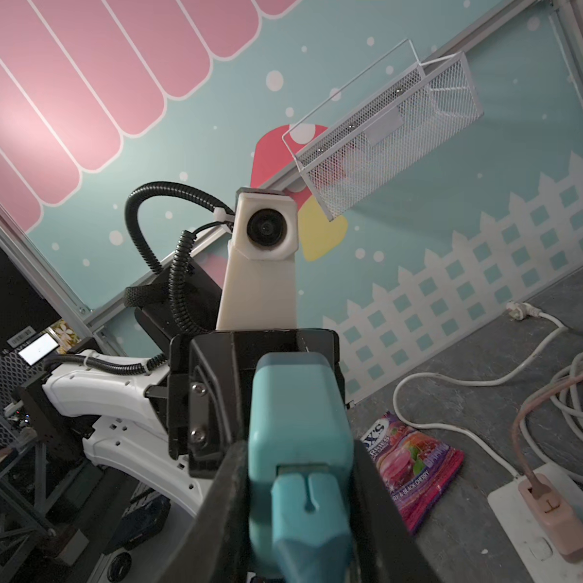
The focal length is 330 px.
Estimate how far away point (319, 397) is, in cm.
9.2
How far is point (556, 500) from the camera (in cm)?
26.4
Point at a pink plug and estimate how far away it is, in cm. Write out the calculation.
Position in the image: (569, 535)
Endpoints: (542, 528), (572, 507)
Size in the image = sqrt((572 - 542)^2 + (528 - 507)^2) = 37 px
Physical size ≈ 2.8 cm
Distance = focal length * physical size / size in the image = 330 * 2.8 / 37 = 25.0 cm
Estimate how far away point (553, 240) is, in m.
0.636
